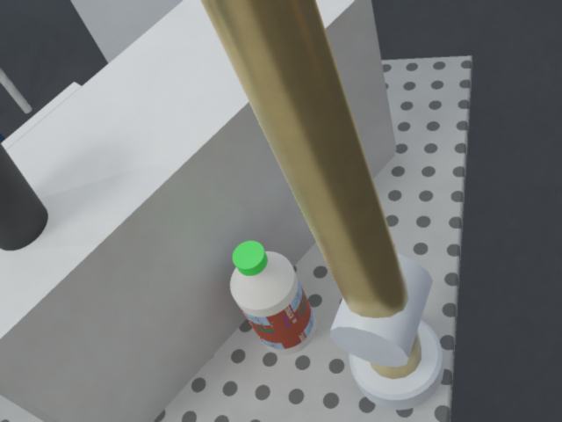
Comparing the bottle at (272, 299) with the point at (97, 42), the object at greater depth is the point at (97, 42).
Weighing the point at (133, 168) against the point at (435, 216) for camera distance, the nearer is the point at (133, 168).
Measured point to point, the point at (388, 201) and the bottle at (272, 299) are 9in apart.
